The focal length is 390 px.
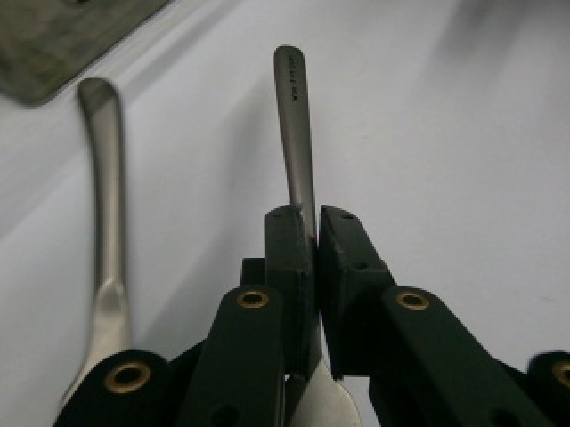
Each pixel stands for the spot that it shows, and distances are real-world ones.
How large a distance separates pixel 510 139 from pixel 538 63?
7.9 centimetres

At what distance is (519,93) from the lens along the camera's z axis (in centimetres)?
23.1

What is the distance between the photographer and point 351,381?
128mm

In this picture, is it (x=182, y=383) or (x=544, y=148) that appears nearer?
(x=182, y=383)

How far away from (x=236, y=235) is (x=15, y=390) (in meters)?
0.089

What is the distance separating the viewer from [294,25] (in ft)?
0.754

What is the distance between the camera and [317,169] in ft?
0.591

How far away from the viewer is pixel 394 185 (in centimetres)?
18.3

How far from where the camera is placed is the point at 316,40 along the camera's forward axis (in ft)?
0.742

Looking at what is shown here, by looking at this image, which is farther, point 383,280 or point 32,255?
point 32,255

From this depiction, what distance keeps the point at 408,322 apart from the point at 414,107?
0.171m

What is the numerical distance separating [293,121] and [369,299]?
0.238 ft

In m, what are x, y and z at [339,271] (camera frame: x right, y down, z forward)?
(0.011, 0.012, 0.080)

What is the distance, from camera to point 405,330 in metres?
0.064

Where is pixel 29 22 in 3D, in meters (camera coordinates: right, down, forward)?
(-0.101, -0.075, 0.148)

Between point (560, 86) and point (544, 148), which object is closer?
point (544, 148)

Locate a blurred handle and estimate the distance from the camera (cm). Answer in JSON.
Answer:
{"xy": [107, 178], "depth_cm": 15.5}

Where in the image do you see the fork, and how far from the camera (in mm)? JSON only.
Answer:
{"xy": [294, 134], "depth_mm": 127}

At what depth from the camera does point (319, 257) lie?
9.8 centimetres
